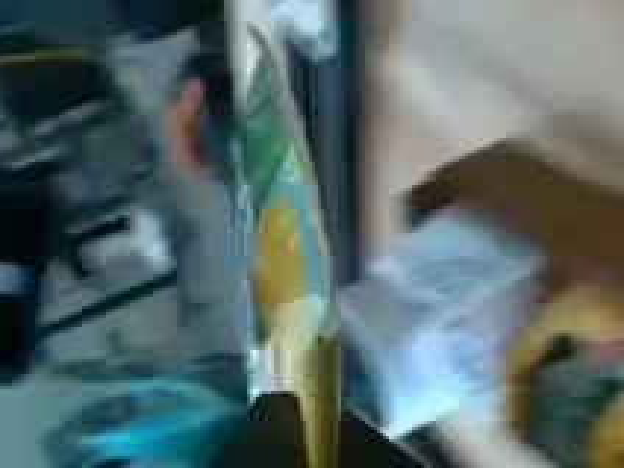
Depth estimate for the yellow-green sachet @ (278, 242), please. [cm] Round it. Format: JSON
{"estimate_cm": 11}
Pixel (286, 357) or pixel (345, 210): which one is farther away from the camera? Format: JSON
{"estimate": "pixel (345, 210)"}
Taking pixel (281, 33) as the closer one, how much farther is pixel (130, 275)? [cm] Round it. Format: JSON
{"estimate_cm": 417}
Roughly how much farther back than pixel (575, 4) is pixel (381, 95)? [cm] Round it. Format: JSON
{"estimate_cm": 18}
